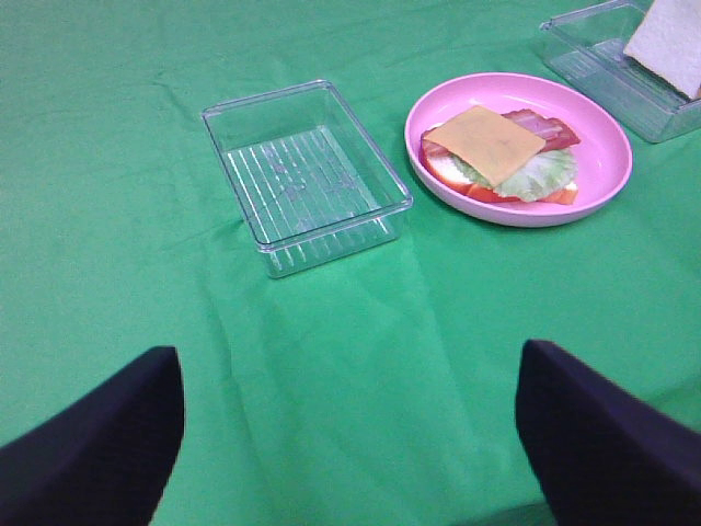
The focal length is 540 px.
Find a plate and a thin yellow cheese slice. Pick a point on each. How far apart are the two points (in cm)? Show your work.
Plate: pixel (602, 153), depth ≈ 53.0 cm
Thin yellow cheese slice: pixel (483, 137), depth ≈ 51.0 cm
Difference across the image ≈ 12.1 cm
Depth difference = 53.0 - 51.0 = 2.0 cm
Total distance = sqrt(difference across the image^2 + depth difference^2) = sqrt(12.1^2 + 2.0^2) = 12.3 cm
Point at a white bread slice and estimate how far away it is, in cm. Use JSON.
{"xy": [665, 43], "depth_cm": 61.6}
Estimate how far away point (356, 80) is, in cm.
63.3
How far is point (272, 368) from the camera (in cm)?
39.2
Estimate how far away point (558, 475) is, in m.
0.103
